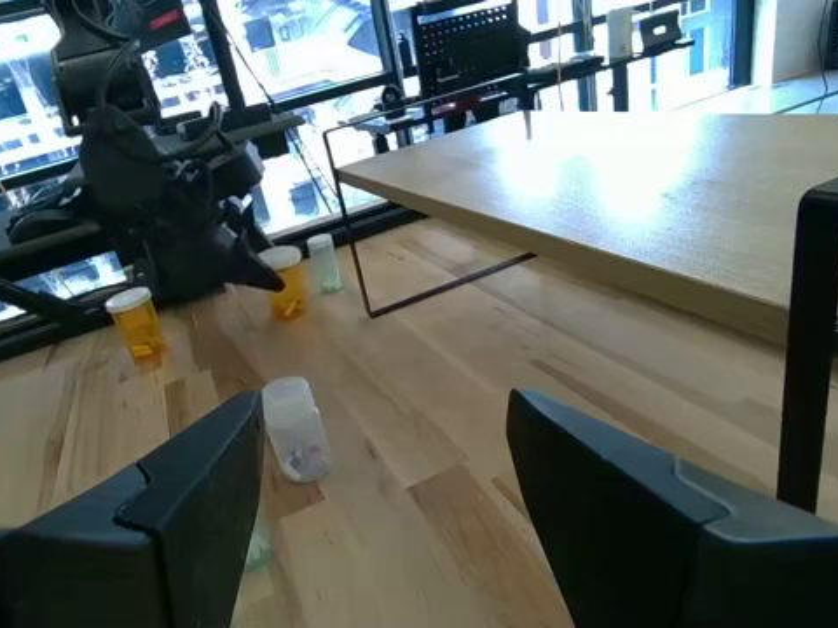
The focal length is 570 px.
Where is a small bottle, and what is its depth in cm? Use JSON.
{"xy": [320, 245], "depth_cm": 61.0}
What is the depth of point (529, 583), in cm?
25.6
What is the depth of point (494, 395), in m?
0.39
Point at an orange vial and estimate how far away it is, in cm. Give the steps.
Pixel: (130, 306)
Edge pixels: (124, 291), (157, 357)
Size in the image = √((157 − 124)² + (357 − 291)²) = 74 px
Actual size ≈ 7.4 cm
Distance = focal length × actual size / size in the image = 570 × 7.4 / 74 = 57.0 cm
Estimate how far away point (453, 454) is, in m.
0.34
